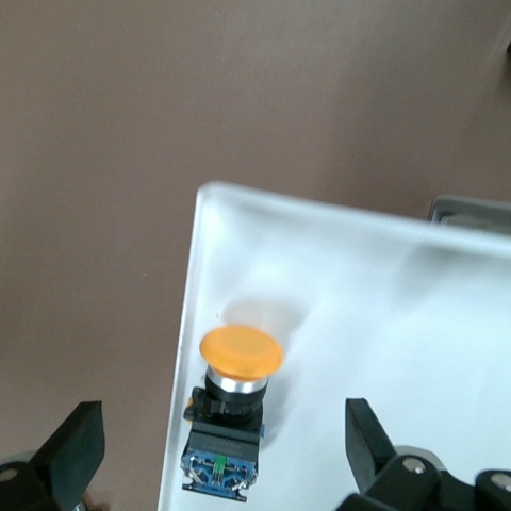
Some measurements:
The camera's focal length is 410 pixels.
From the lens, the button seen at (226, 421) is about 26.6 centimeters away.
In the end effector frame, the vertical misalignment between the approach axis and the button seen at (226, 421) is 5.8 centimeters down.
